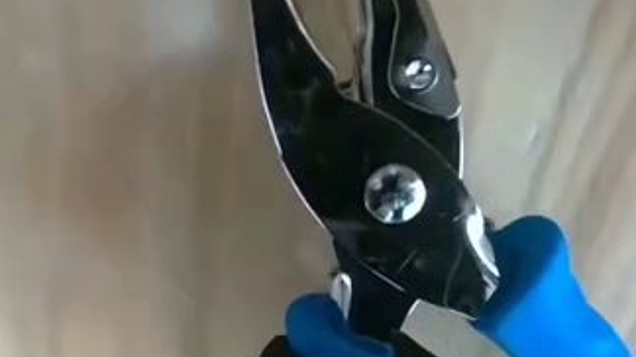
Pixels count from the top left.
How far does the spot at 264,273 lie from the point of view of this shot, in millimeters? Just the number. 106
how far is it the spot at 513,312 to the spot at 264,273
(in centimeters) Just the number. 4.0
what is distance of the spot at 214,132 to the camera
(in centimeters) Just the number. 9.8
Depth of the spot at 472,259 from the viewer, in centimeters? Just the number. 8.7
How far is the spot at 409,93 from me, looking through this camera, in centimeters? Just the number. 8.4
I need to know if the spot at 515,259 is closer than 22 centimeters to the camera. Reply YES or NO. YES
